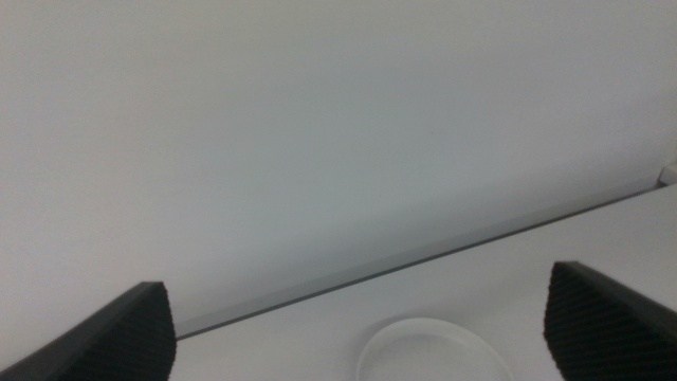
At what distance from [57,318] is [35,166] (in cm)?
22.7

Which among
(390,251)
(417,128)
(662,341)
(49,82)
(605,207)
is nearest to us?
(662,341)

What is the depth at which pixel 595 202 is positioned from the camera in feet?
3.239

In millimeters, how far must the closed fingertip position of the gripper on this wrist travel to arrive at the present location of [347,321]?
562

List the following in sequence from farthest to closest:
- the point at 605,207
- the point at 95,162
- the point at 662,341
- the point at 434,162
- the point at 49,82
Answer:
1. the point at 605,207
2. the point at 434,162
3. the point at 95,162
4. the point at 49,82
5. the point at 662,341

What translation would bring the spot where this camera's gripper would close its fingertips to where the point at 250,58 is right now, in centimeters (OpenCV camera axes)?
(-10.0, -17.5, 40.3)

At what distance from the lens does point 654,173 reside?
1.022m

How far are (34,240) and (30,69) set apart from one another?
0.677ft

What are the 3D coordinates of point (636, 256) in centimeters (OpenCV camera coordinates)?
(48.5, 10.7, 78.3)

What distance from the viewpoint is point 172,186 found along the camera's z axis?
0.577 metres

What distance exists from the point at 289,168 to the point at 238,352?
0.246 m

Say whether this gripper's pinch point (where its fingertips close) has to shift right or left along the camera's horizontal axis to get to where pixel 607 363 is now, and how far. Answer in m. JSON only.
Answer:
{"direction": "right", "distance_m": 0.049}

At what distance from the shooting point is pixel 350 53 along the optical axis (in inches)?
22.42

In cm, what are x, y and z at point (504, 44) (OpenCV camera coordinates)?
(22.7, -20.0, 65.9)

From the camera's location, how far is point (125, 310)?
0.100 meters

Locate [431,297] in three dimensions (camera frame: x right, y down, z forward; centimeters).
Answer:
(13.6, 15.7, 70.1)

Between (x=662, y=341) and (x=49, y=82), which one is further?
(x=49, y=82)

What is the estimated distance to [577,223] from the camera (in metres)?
0.852

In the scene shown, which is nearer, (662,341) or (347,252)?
(662,341)

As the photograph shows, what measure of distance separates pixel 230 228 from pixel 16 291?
258 millimetres

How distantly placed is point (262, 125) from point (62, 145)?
0.212 metres

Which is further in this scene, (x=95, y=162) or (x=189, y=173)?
(x=189, y=173)

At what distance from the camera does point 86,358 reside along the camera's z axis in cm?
8.5

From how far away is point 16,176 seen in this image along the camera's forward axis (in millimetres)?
496

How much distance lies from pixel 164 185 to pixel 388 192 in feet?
1.070

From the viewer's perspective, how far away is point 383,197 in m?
0.732

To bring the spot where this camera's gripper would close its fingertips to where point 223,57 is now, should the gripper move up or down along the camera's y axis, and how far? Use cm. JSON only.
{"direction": "up", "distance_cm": 17.2}
